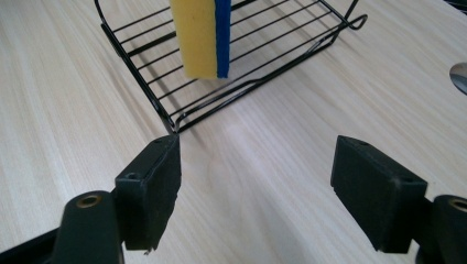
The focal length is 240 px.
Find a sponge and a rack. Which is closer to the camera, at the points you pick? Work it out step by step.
Sponge: pixel (202, 15), depth ≈ 14.2 cm
Rack: pixel (297, 26), depth ≈ 27.4 cm
Depths: 14.2 < 27.4
Closer to the camera: sponge
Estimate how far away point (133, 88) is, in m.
0.23
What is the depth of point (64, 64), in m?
0.24
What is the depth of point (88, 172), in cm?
19.3
